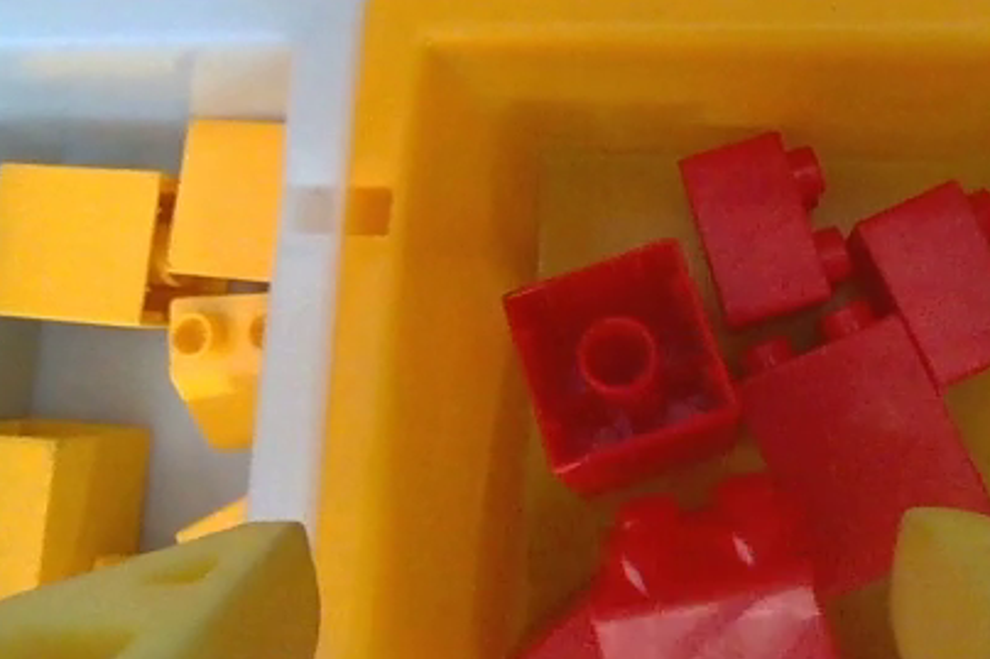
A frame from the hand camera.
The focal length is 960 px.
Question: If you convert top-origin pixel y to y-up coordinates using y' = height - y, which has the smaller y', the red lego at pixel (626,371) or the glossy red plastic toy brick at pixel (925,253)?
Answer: the red lego

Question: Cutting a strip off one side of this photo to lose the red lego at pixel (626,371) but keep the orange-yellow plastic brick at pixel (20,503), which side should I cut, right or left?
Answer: right

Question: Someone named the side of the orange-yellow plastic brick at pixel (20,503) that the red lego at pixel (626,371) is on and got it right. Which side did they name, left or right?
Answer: right

